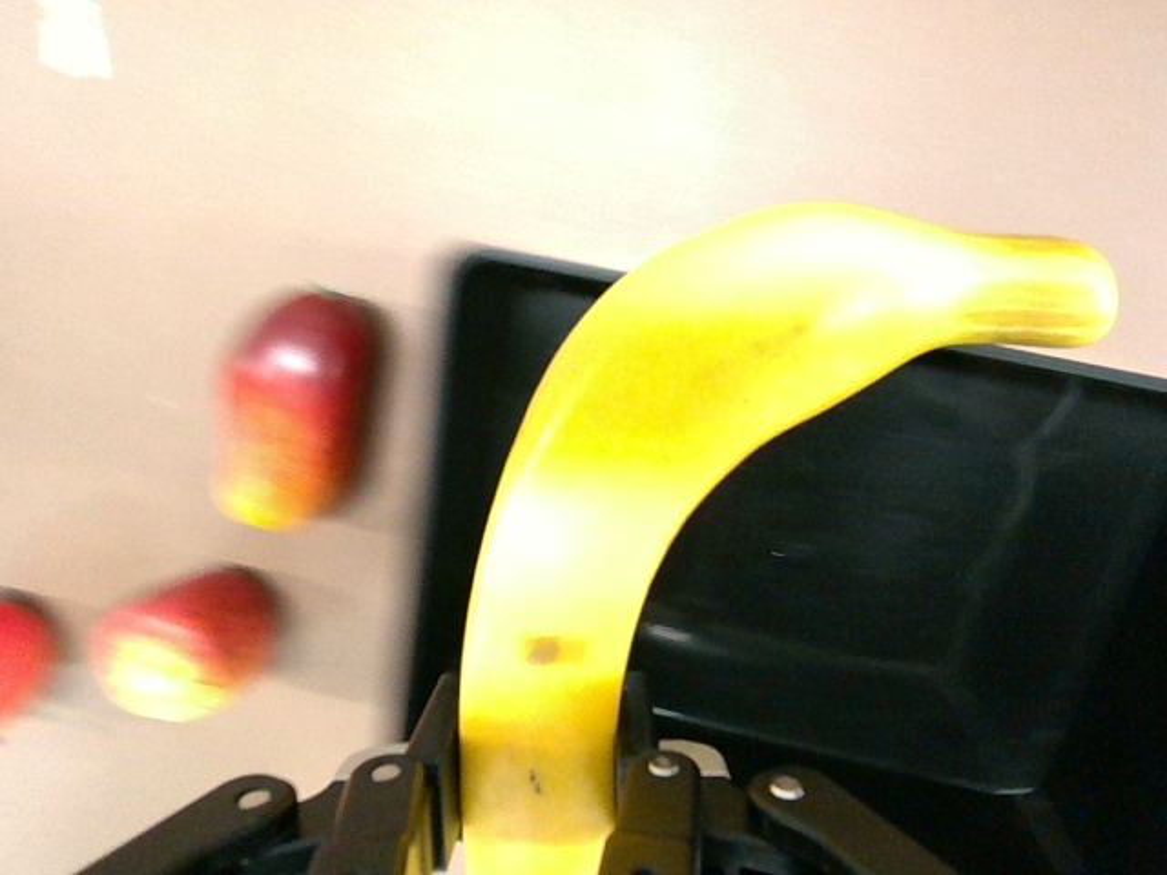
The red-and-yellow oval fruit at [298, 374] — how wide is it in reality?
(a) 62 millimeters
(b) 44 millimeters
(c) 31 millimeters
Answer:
a
